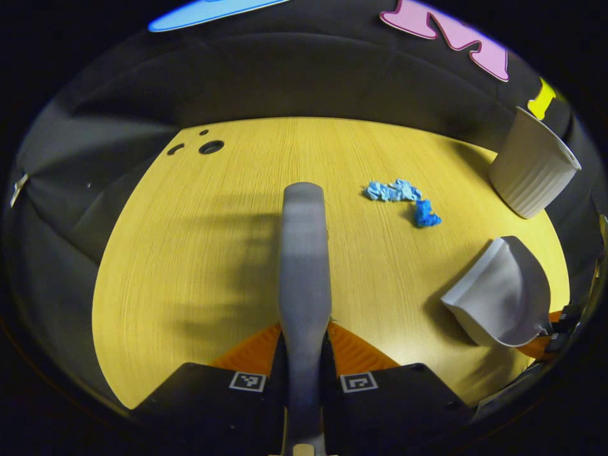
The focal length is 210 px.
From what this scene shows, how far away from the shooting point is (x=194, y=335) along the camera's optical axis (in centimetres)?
16.3

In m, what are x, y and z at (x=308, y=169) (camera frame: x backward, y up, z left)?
(-0.312, 0.107, -0.008)

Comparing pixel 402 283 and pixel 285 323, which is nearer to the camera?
pixel 285 323

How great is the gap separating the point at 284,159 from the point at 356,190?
0.444 ft

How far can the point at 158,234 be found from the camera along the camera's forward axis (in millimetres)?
235

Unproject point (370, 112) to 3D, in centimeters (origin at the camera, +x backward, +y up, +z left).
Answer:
(-40.5, 32.5, -16.2)

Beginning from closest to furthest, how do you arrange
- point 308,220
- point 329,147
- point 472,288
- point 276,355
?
1. point 276,355
2. point 308,220
3. point 472,288
4. point 329,147

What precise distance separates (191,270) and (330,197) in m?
0.21

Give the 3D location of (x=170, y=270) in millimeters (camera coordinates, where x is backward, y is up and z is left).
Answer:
(-206, -59, 165)

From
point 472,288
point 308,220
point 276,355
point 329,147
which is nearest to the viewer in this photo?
point 276,355

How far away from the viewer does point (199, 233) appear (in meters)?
0.24

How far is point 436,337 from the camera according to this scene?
0.542 ft

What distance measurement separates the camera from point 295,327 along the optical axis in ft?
0.33

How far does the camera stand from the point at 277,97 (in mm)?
365

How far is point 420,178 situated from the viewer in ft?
1.03

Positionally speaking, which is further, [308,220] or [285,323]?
[308,220]

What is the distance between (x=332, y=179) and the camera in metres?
0.30

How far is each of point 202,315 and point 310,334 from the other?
0.14 metres

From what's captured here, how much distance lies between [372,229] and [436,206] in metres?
0.14

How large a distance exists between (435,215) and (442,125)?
41.7cm

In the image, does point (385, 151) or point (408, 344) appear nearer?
point (408, 344)

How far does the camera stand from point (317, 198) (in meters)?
0.15

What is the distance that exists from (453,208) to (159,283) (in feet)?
1.50
